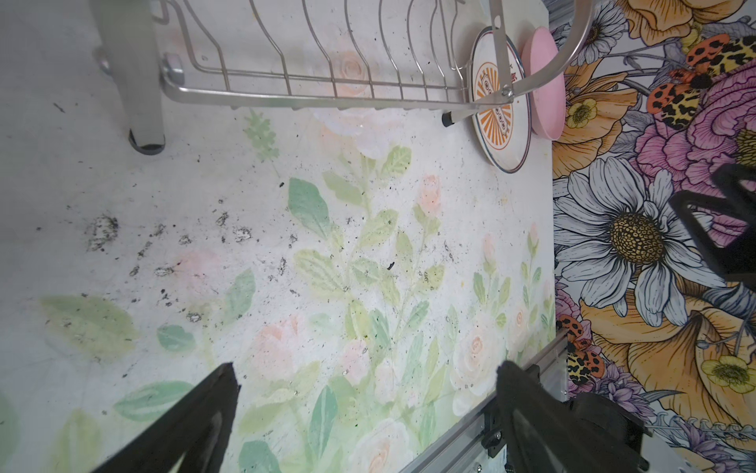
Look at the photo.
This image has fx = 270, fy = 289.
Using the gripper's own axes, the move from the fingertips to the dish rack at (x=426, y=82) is 0.074 meters right, 0.090 meters up and 0.296 meters forward.
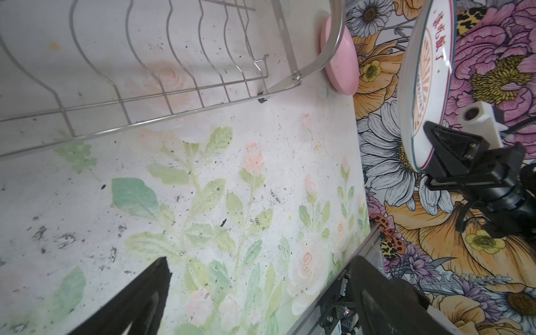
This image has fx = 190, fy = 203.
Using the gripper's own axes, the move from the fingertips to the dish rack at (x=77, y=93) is 0.159 meters left, 0.063 meters up and 0.112 meters forward.
